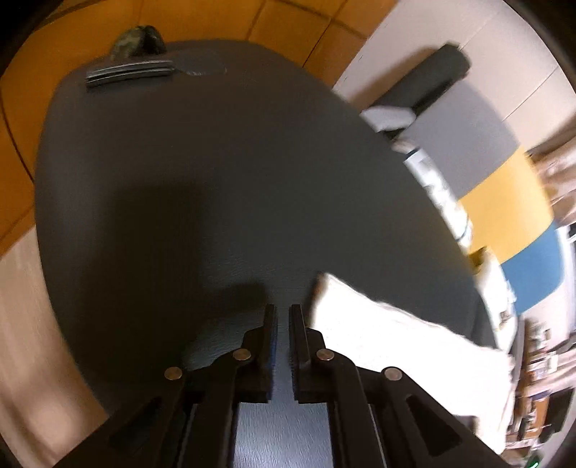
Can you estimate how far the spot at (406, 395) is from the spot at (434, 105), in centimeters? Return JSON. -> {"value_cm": 106.5}
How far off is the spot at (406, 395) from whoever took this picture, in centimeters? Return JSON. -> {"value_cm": 5.0}
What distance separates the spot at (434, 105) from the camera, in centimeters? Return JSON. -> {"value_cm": 62.3}
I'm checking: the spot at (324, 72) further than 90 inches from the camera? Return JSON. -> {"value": false}
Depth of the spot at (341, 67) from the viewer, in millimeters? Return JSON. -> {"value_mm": 943}
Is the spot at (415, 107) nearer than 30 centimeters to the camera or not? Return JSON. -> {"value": false}
